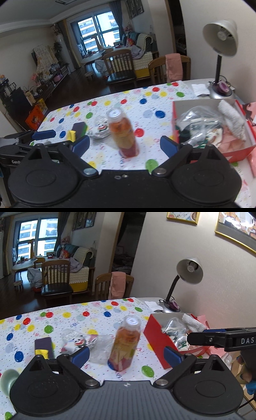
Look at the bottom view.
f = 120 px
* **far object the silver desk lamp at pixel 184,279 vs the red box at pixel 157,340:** the silver desk lamp
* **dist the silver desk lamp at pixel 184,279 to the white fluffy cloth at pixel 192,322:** 23 cm
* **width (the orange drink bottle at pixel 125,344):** 6 cm
